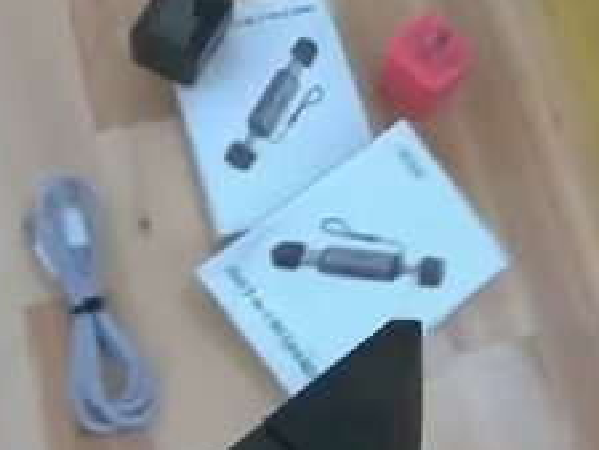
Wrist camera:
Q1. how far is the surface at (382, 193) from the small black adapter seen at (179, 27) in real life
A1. 4.5 in.

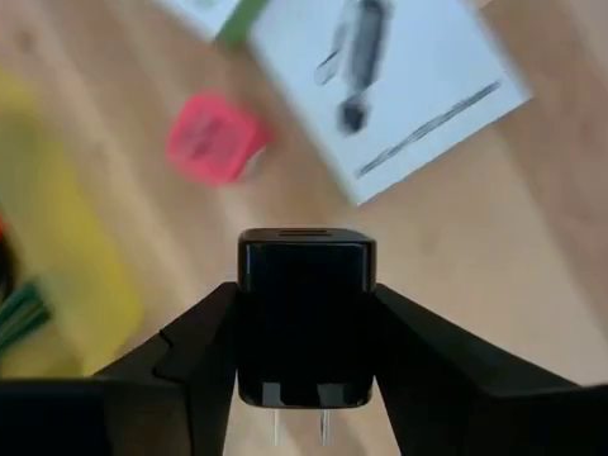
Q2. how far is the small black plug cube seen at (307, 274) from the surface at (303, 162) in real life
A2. 4.9 in.

